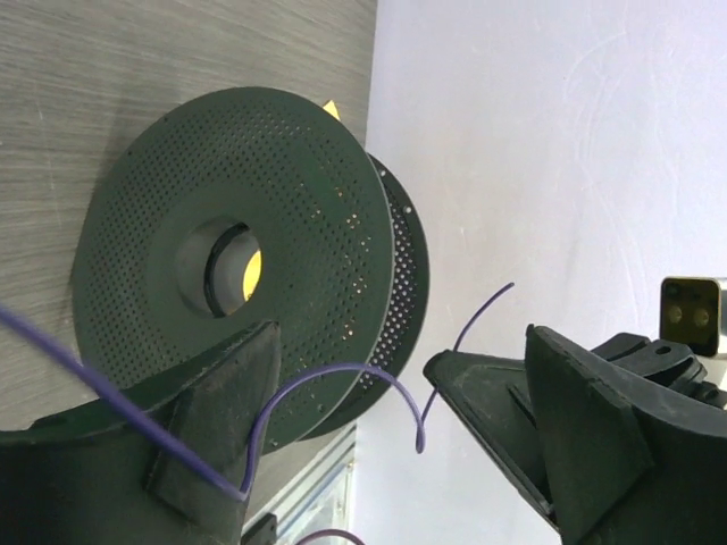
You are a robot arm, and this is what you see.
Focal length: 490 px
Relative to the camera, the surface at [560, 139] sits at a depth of 55.3cm.
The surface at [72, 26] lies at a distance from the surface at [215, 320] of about 17.9cm.
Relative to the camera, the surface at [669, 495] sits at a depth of 6.3cm.
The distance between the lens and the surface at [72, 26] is 28.0cm.
